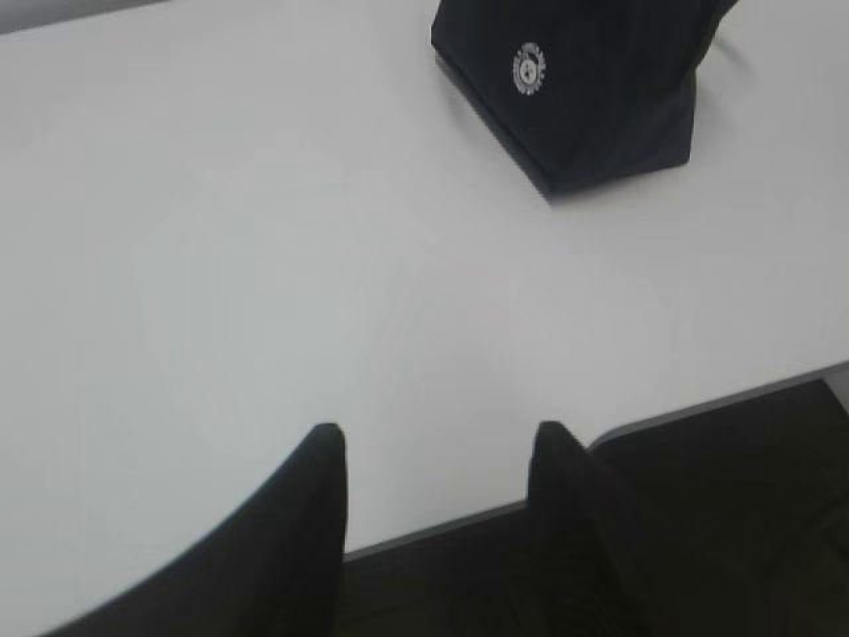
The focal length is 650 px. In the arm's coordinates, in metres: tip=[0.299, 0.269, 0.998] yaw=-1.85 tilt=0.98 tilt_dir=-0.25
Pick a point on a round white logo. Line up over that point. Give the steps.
Round white logo: at (528, 63)
Going straight down, the gripper lands: below the image
Offset right in the image ≈ 0.058 m
Offset up in the image ≈ 0.352 m
Image right, in the arm's axes = (cos(yaw), sin(yaw)) = (cos(-1.85), sin(-1.85)) = (-0.276, -0.961)
Image up, in the arm's axes = (-sin(yaw), cos(yaw)) = (0.961, -0.276)
Move = offset right · image right + offset up · image up = 0.058 · (-0.276, -0.961) + 0.352 · (0.961, -0.276) = (0.322, -0.153) m
Target = tip + move = (0.299, 0.269) + (0.322, -0.153) = (0.621, 0.116) m
Length of the move = √(0.322² + (-0.153)²) = 0.357 m
Lined up already (within 0.02 m)? 0.357 ≥ 0.02, so no
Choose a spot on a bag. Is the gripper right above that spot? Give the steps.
Bag: at (581, 85)
Going straight down, the gripper lands: below the image
Offset right in the image ≈ 0.087 m
Offset up in the image ≈ 0.309 m
Image right, in the arm's axes = (cos(yaw), sin(yaw)) = (cos(-1.85), sin(-1.85)) = (-0.276, -0.961)
Image up, in the arm's axes = (-sin(yaw), cos(yaw)) = (0.961, -0.276)
Move = offset right · image right + offset up · image up = 0.087 · (-0.276, -0.961) + 0.309 · (0.961, -0.276) = (0.273, -0.169) m
Target = tip + move = (0.299, 0.269) + (0.273, -0.169) = (0.572, 0.100) m
Length of the move = √(0.273² + (-0.169)²) = 0.321 m
Lined up (within 0.02 m)? 0.321 ≥ 0.02, so no
